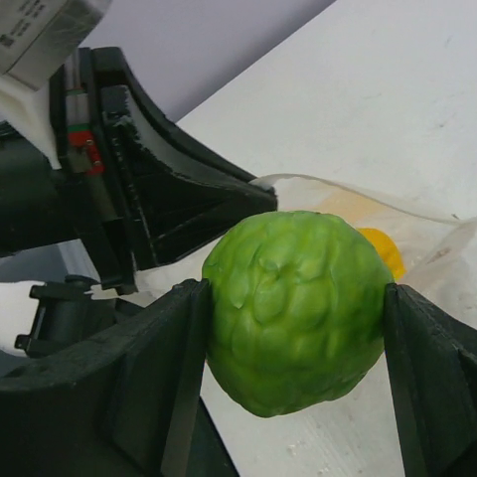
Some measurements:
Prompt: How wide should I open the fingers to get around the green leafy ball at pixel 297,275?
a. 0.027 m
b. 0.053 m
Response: b

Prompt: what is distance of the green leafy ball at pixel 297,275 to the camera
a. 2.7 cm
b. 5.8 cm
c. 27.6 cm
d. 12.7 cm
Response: d

